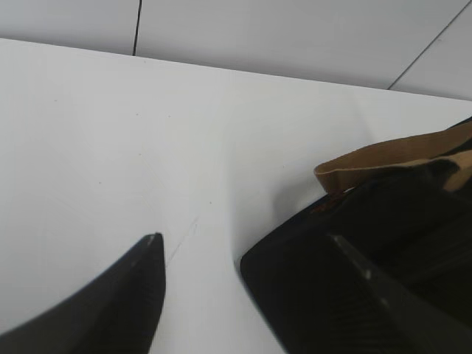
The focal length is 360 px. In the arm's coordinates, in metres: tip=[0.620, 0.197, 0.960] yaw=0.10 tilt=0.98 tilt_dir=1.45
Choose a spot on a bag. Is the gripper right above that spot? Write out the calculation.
Bag: pixel (413, 214)
Where the gripper would land: (163, 336)
Offset right in the image ~ 0.089 m
Offset up in the image ~ 0.036 m
Image right, in the arm's axes = (cos(yaw), sin(yaw)) = (cos(0.10), sin(0.10)) = (0.995, 0.100)
Image up, in the arm's axes = (-sin(yaw), cos(yaw)) = (-0.100, 0.995)
Move = offset right * image right + offset up * image up = 0.089 * (0.995, 0.100) + 0.036 * (-0.100, 0.995) = (0.085, 0.045) m
Target = tip + move = (0.620, 0.197) + (0.085, 0.045) = (0.705, 0.242) m
Distance to move = sqrt(0.085**2 + 0.045**2) = 0.096 m
Lined up (within 0.02 m)? 0.096 >= 0.02, so no
